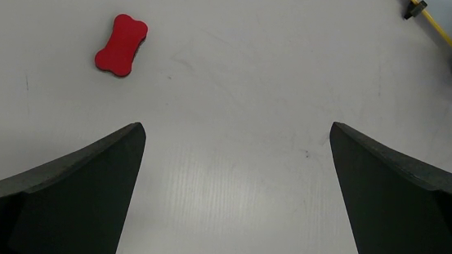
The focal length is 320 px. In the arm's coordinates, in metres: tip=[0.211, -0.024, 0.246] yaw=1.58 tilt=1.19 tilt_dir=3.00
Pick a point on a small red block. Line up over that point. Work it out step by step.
Small red block: at (115, 58)
Going straight down, the gripper lands at: (164, 159)
Error right in the picture: about -0.065 m
Error up in the picture: about 0.113 m
Picture right, in the arm's axes = (cos(yaw), sin(yaw)) = (cos(1.58), sin(1.58)) = (-0.009, 1.000)
Picture up, in the arm's axes = (-sin(yaw), cos(yaw)) = (-1.000, -0.009)
Move = error right * picture right + error up * picture up = -0.065 * (-0.009, 1.000) + 0.113 * (-1.000, -0.009) = (-0.112, -0.066) m
New position = tip + move = (0.211, -0.024) + (-0.112, -0.066) = (0.099, -0.090) m
Length of the move = sqrt((-0.112)^2 + (-0.066)^2) = 0.130 m
Lined up already (within 0.02 m)? 0.130 >= 0.02, so no
